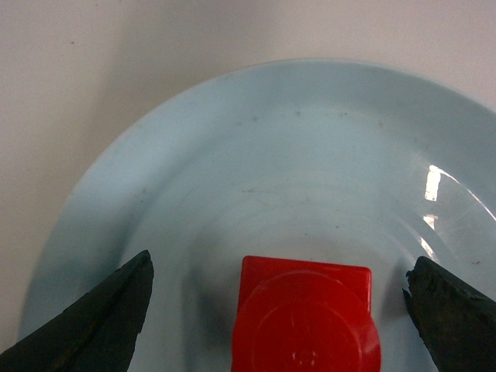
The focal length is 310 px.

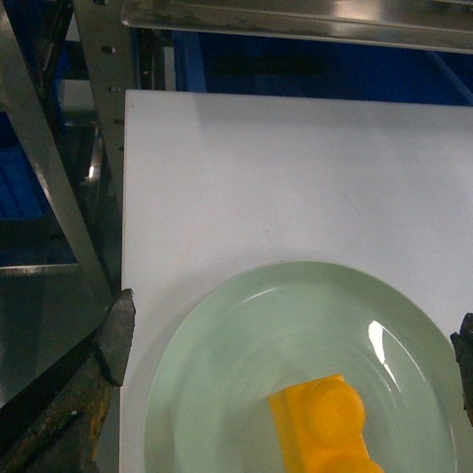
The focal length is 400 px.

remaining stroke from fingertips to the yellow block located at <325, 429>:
2.6 centimetres.
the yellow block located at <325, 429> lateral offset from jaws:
Right by 2.0 centimetres.
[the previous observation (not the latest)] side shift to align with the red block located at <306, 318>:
Right by 0.3 centimetres.
